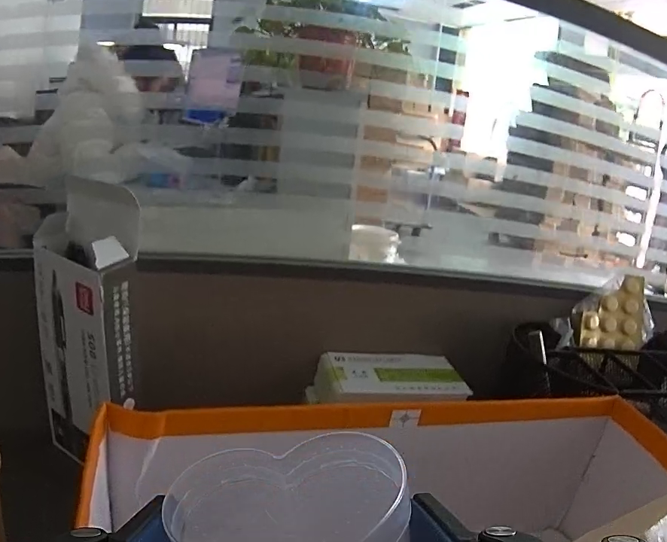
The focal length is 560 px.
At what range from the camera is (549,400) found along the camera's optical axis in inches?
10.95

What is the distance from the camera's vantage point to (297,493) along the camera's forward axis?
0.118 metres

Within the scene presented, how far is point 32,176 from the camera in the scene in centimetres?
30.9

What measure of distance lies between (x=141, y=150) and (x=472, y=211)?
21.8 cm

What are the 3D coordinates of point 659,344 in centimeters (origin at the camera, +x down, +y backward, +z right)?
(5.1, -41.6, 27.7)

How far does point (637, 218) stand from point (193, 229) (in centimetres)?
33.7

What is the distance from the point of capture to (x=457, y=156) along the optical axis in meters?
0.363

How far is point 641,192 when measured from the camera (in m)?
0.400

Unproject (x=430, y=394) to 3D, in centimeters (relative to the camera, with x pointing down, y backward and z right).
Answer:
(7.7, -34.5, 6.2)

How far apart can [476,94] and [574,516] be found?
278mm

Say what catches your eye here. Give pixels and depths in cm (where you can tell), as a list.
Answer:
- open orange-rimmed white box [357, 415]: 24.9 cm
- upright carton [86, 340]: 27.9 cm
- clear heart-shaped plastic container [287, 528]

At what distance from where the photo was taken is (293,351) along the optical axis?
0.372m

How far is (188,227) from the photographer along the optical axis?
1.118 feet

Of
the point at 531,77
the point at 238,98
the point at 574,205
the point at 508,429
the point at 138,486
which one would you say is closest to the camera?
the point at 138,486

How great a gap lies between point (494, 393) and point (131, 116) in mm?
321

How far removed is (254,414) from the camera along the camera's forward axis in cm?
23.4

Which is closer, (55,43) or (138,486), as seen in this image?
(138,486)
